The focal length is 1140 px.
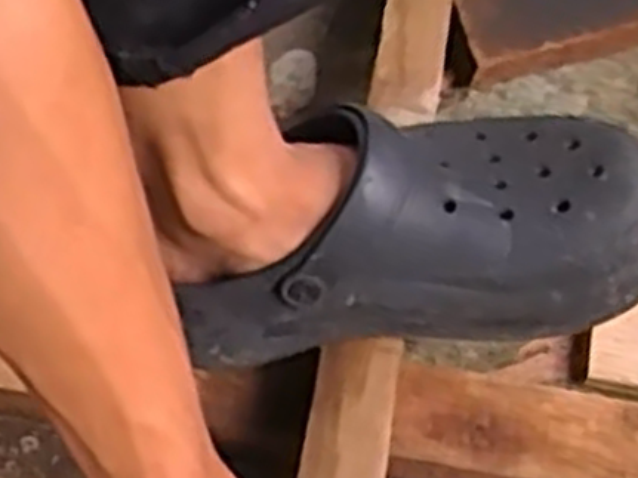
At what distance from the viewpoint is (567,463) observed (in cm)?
61.7

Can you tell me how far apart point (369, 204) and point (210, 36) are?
146 mm

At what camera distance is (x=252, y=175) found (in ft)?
1.622

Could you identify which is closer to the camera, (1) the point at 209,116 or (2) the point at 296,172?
(1) the point at 209,116

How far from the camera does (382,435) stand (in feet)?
1.799

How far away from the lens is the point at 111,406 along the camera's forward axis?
1.207 ft

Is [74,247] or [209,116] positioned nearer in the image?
[74,247]

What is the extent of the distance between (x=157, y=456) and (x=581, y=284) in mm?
231

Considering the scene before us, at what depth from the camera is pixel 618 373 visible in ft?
2.302

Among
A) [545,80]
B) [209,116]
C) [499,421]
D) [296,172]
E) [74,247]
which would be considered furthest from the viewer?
[545,80]

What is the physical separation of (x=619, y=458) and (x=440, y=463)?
0.323 feet

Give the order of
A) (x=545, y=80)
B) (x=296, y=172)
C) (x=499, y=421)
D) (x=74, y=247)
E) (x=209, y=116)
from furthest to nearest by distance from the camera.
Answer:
(x=545, y=80) > (x=499, y=421) > (x=296, y=172) > (x=209, y=116) > (x=74, y=247)

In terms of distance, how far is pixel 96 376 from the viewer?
0.361 meters

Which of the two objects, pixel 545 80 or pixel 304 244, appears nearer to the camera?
pixel 304 244

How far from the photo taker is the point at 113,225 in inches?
13.37

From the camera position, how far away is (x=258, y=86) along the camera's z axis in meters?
0.471

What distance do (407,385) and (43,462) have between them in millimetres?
207

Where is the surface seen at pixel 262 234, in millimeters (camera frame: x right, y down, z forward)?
(-25, -2, 515)

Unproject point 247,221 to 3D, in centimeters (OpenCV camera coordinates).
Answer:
(-3.1, -0.8, 50.5)

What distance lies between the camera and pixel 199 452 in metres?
0.404

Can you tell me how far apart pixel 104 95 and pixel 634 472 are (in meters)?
0.409

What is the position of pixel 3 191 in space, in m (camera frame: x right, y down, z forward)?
(-0.088, -0.013, 0.320)

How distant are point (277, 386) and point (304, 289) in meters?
0.118
